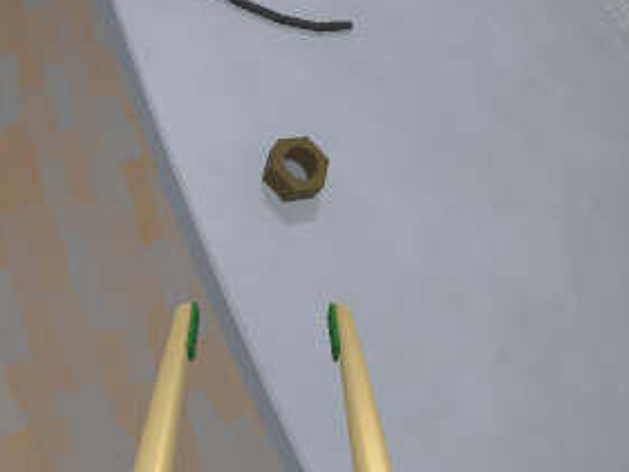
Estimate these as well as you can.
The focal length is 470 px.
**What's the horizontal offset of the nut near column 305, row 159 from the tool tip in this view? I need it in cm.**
2.0 centimetres right

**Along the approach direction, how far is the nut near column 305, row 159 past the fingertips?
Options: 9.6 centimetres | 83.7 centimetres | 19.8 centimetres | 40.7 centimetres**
9.6 centimetres

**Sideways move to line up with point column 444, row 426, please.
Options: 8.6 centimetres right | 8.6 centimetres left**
8.6 centimetres right

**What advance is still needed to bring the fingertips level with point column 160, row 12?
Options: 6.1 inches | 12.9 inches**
6.1 inches

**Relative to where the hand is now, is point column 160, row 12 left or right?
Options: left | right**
left

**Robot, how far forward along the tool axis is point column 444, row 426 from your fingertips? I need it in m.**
0.006 metres

